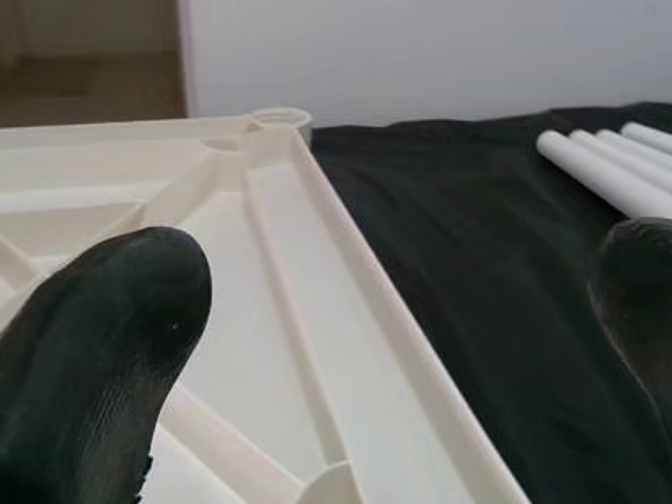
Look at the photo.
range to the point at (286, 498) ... 23.1 cm.
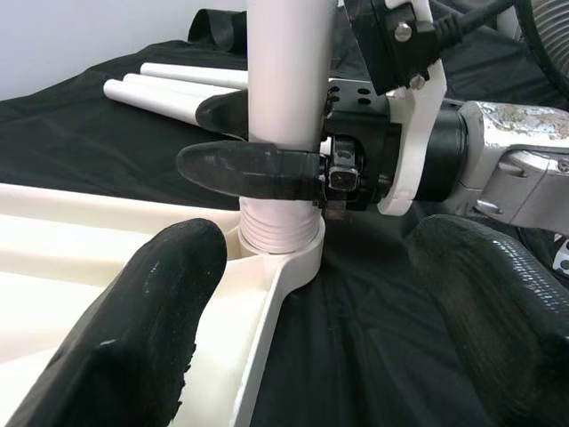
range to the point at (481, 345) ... 6.9 cm.
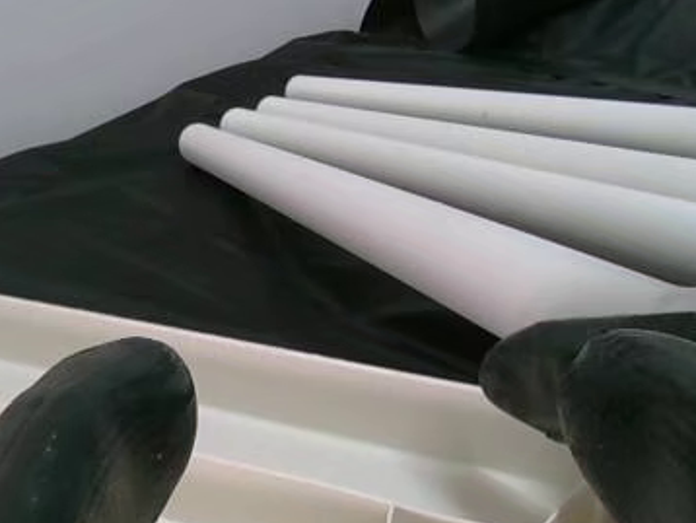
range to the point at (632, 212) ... 33.6 cm.
